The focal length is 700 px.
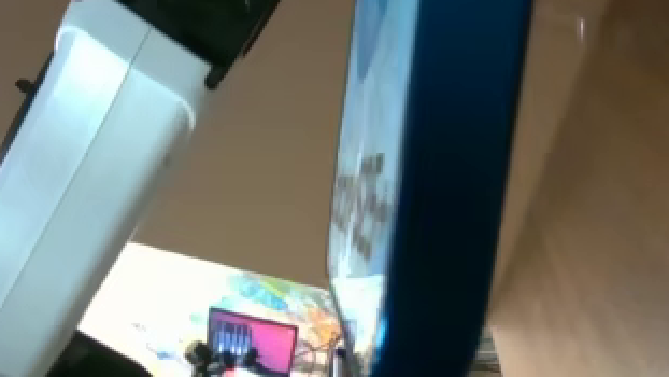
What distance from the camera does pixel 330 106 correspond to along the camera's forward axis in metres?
0.84

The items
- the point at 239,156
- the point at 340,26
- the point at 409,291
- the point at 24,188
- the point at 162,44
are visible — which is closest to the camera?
the point at 409,291

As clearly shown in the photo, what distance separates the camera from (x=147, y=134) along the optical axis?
267mm

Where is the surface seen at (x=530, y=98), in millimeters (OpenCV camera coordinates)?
(223, -101, 801)

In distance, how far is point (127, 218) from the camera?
281 millimetres

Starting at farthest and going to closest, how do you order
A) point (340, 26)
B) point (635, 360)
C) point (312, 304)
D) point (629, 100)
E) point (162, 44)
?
point (312, 304) > point (340, 26) > point (629, 100) > point (635, 360) > point (162, 44)

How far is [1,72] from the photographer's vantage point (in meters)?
0.81

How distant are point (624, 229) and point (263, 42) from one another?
45.0 centimetres

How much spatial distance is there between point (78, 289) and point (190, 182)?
23.56 inches

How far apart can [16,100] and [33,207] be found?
60.1 cm

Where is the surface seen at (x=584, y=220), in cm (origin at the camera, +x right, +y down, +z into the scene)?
(24.6, 3.2, 67.9)

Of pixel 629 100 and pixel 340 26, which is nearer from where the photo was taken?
pixel 629 100

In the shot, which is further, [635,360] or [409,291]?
[635,360]

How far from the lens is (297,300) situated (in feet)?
9.11

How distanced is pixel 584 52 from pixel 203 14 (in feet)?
2.02

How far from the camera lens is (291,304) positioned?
277.7 centimetres

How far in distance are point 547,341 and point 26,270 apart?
1.814 feet

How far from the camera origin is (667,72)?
0.58 meters

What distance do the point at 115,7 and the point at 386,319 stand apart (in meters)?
0.23

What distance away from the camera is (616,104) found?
0.67 metres

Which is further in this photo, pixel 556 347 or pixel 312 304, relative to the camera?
pixel 312 304

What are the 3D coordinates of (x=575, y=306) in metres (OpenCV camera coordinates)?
(0.229, 0.112, 0.648)

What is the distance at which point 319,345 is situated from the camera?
277.1cm
